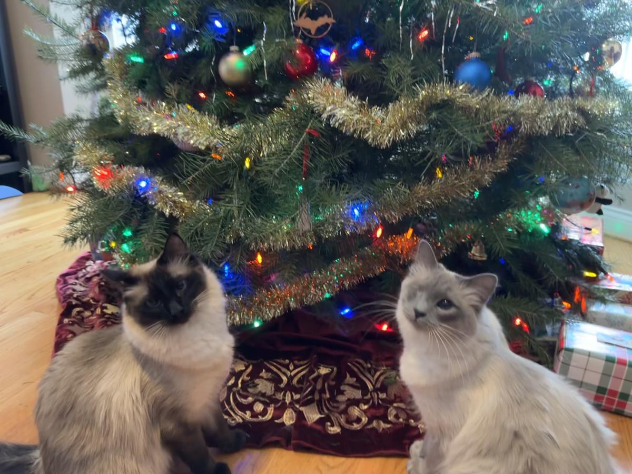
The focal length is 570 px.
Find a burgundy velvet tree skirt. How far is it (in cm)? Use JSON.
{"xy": [284, 376], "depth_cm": 114.0}
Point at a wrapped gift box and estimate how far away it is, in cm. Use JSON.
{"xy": [584, 230], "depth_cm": 145.8}
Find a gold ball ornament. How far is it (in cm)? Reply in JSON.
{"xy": [234, 68], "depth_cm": 107.3}
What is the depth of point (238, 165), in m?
1.086
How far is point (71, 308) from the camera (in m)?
1.335
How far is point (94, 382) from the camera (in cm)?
85.1
